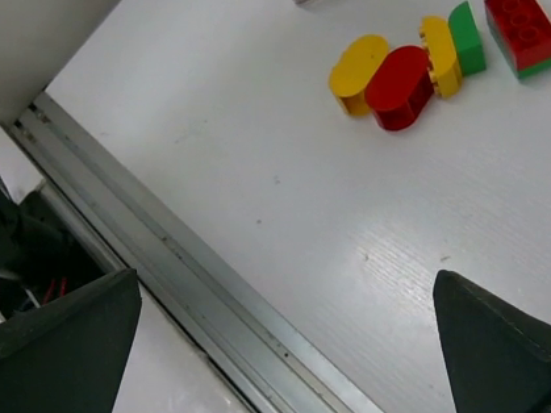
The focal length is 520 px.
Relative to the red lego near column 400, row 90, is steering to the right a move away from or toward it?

toward

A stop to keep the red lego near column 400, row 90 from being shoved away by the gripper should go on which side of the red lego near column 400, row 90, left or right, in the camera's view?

right

